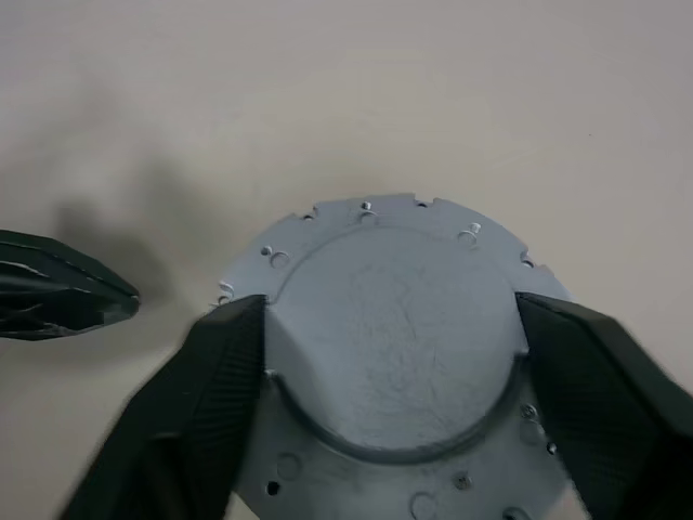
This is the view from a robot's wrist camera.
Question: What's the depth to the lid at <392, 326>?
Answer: 9.3 centimeters

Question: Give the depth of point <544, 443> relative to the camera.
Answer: 8.3 centimeters

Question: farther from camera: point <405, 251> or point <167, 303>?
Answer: point <167, 303>

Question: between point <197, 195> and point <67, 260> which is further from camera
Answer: point <197, 195>

